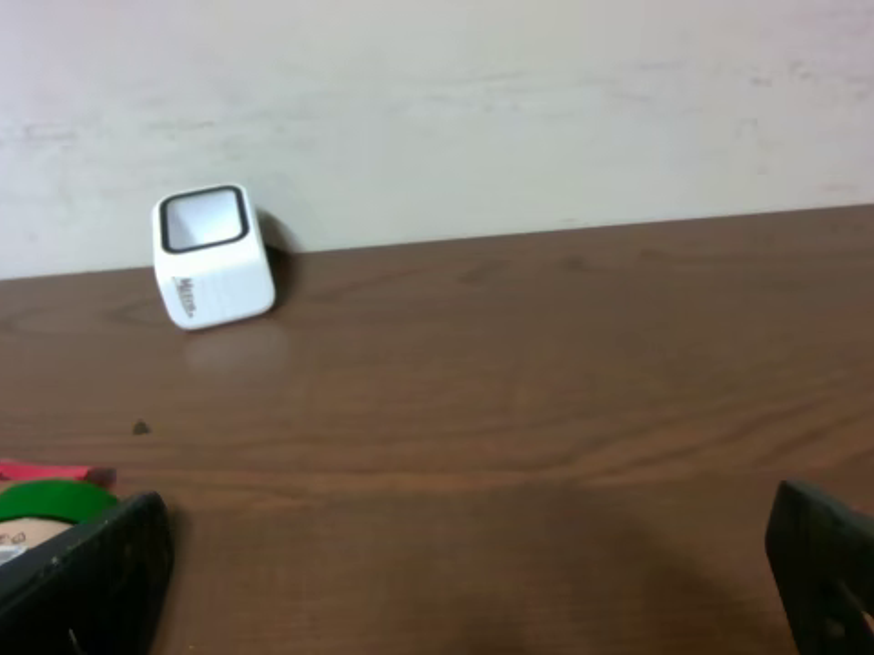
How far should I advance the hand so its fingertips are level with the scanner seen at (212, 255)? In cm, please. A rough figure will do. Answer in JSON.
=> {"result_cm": 38}
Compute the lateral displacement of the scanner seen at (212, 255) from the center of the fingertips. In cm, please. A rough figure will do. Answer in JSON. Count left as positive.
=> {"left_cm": 20}
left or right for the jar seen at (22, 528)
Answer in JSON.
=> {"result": "left"}
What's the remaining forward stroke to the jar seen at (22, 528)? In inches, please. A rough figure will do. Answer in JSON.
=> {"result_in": 4}
